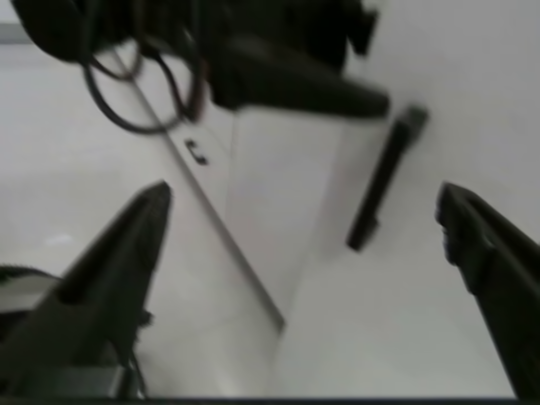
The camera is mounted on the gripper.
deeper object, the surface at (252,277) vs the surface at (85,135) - The surface at (85,135)
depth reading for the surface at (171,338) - 80 cm
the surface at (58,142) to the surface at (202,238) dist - 67 cm
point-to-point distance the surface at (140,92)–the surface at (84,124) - 31 cm
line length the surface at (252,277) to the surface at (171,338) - 24 cm
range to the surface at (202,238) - 100 cm
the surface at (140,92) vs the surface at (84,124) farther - The surface at (140,92)
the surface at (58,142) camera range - 126 cm
